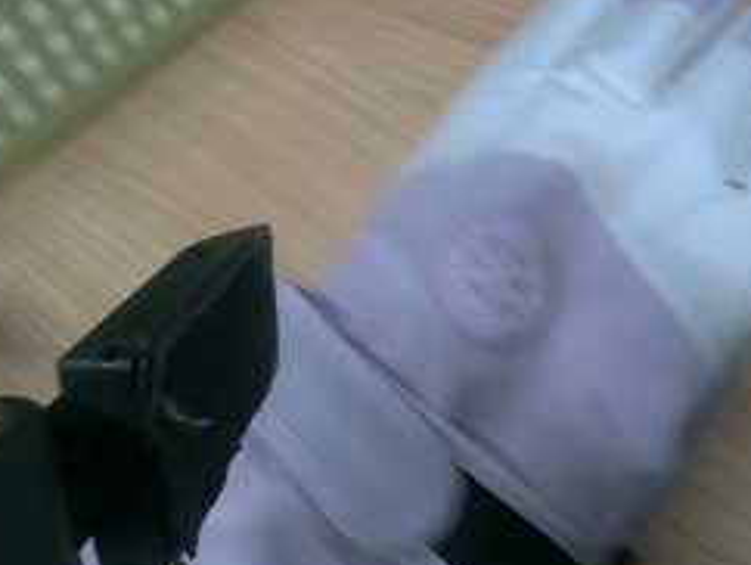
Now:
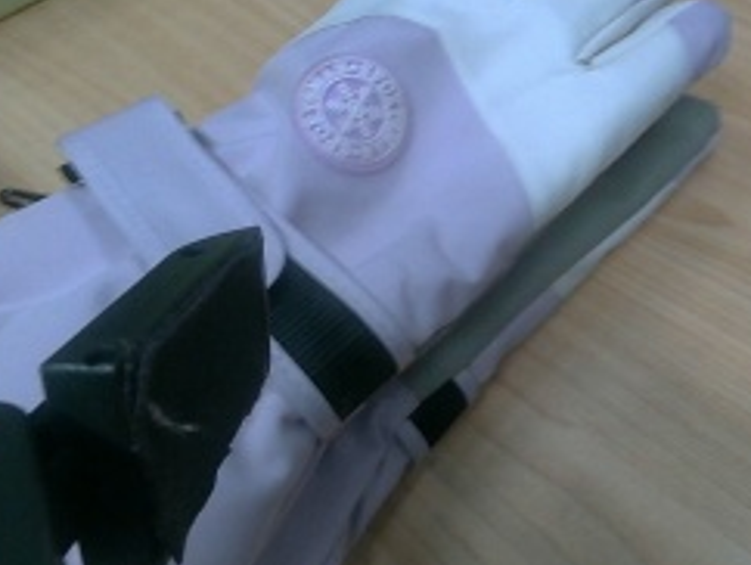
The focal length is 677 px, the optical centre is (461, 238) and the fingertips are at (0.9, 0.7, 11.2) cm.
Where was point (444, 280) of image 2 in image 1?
[627, 472]
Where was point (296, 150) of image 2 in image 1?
[445, 334]
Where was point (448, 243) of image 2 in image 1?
[622, 423]
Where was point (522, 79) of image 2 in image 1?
[671, 212]
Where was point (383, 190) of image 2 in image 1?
[538, 363]
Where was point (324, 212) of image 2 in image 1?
[483, 402]
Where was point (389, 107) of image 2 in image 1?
[537, 268]
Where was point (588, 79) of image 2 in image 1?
[742, 203]
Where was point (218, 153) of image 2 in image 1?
[349, 328]
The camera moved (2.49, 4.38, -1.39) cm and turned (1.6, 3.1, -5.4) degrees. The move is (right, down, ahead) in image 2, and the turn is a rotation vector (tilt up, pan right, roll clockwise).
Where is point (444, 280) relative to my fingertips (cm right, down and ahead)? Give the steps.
In image 1: (627, 472)
Lens distortion: small
Without the rotation = (627, 472) rotated by (-1.6, -3.1, 5.4) degrees = (567, 504)
Shift in y = 504 - 280 = 224 px
Pixels from centre = 504 - 238 = 266 px
Depth = (focal length × move down - pixels from centre × move ahead) / shift = (677 × 4.38 - 266 × (-1.39)) / 224 = (2965.26 - (-369.74)) / 224 = 3335 / 224 = 14.9 cm
Right of the camera = (x - centre x) × depth / focal length = (444 - 461) × 14.9 / 677 = -0.4 cm
Down from the camera = (y - centre y) × depth / focal length = (280 - 238) × 14.9 / 677 = 0.9 cm
From the fingertips = (right, down, depth) - fingertips = (-0.4, 0.9, 14.9) - (0.9, 0.7, 11.2) = (-1.3, 0.2, 3.7) cm
Is that point where the fingertips would close? no
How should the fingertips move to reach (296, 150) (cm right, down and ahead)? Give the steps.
In image 1: (445, 334)
Lens distortion: small
Without the rotation = (445, 334) rotated by (-1.6, -3.1, 5.4) degrees = (398, 350)
Shift in y = 350 - 150 = 200 px
Pixels from centre = 350 - 238 = 112 px
Depth = (focal length × move down - pixels from centre × move ahead) / shift = (677 × 4.38 - 112 × (-1.39)) / 200 = (2965.26 - (-155.68)) / 200 = 3120.94 / 200 = 15.6 cm
Right of the camera = (x - centre x) × depth / focal length = (296 - 461) × 15.6 / 677 = -3.8 cm
Down from the camera = (y - centre y) × depth / focal length = (150 - 238) × 15.6 / 677 = -2.0 cm
From the fingertips = (right, down, depth) - fingertips = (-3.8, -2.0, 15.6) - (0.9, 0.7, 11.2) = (-4.7, -2.7, 4.4) cm
Is that point where the fingertips would close? no
